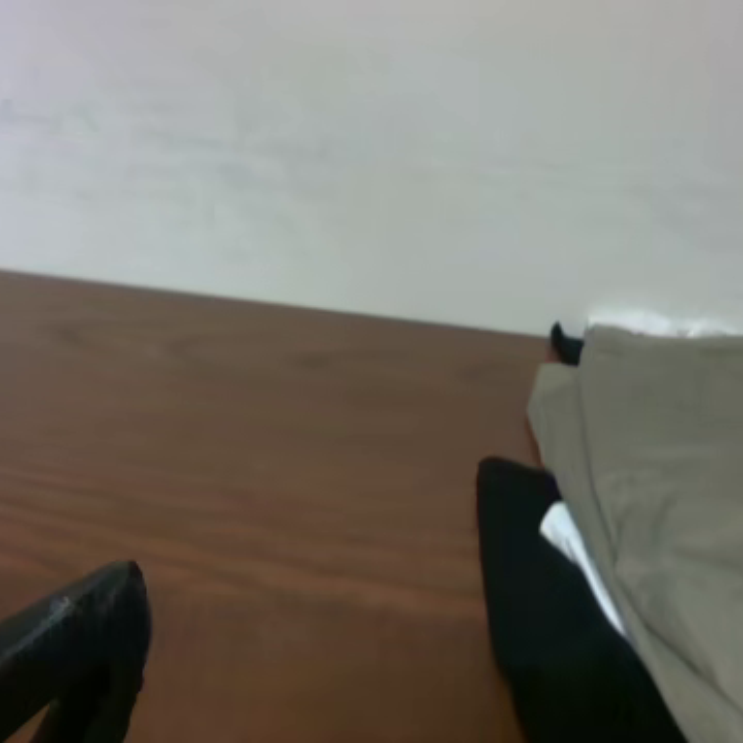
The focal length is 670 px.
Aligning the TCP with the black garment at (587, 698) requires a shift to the right.
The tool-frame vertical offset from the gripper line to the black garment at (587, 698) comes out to 175 mm down.
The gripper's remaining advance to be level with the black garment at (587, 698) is 129 mm.
